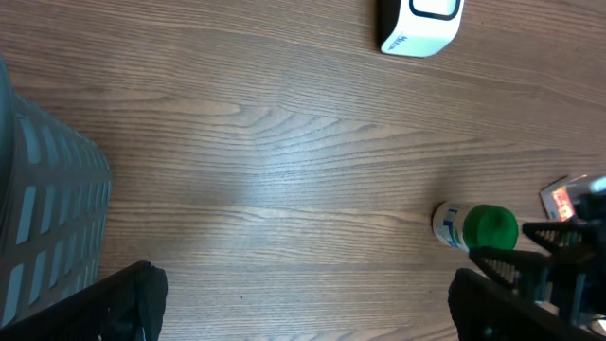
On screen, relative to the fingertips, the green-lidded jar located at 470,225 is higher.
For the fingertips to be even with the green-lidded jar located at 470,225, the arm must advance 9.5 inches.
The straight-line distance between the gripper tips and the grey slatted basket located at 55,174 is 6.5 inches.
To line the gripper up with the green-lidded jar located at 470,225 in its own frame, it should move 8.1 inches right and 6.1 inches down.
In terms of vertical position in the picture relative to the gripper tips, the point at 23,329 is further down.
